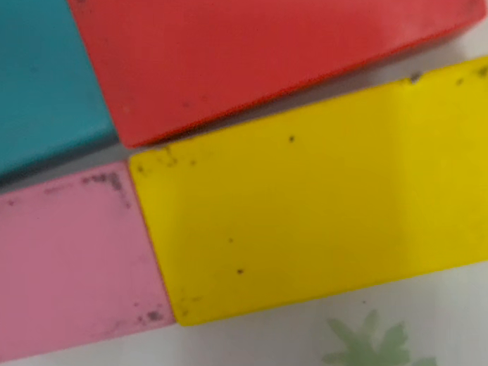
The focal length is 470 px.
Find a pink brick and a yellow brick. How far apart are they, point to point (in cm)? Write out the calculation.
Pink brick: pixel (23, 274), depth ≈ 8.5 cm
Yellow brick: pixel (352, 191), depth ≈ 7.7 cm
Offset in the image plane ≈ 6.0 cm
Depth offset = 8.5 − 7.7 = 0.8 cm
Total distance = √(offset in the image plane² + depth offset²) = √(6.0² + 0.8²) = 6.1 cm
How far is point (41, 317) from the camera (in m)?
0.087
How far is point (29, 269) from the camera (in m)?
0.085
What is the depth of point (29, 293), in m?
0.086
